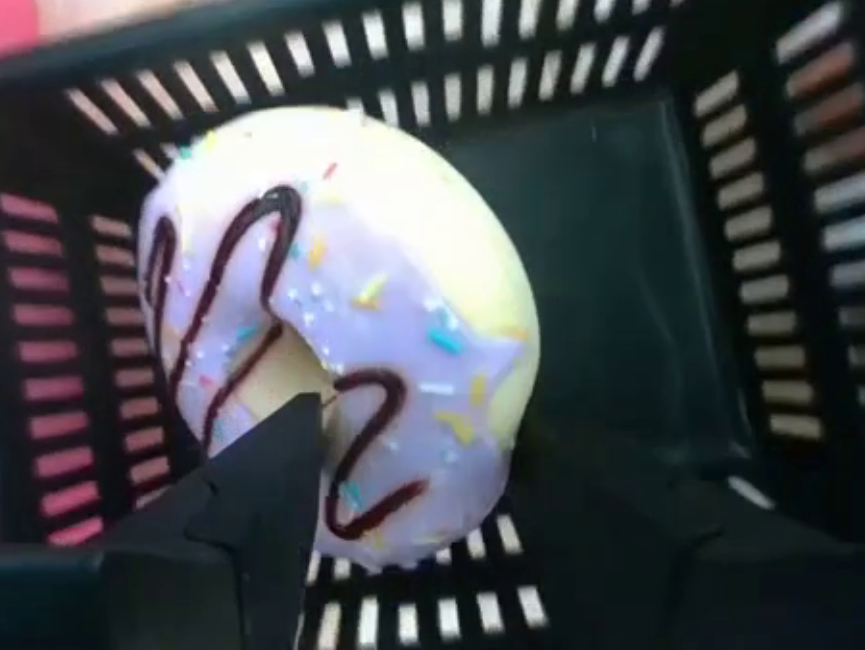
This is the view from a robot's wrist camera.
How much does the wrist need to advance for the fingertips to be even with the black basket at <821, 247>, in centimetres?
1.2 cm

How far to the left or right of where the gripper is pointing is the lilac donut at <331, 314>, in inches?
0.6 in left

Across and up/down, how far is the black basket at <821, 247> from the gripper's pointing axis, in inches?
2.8 in right and 1.1 in up

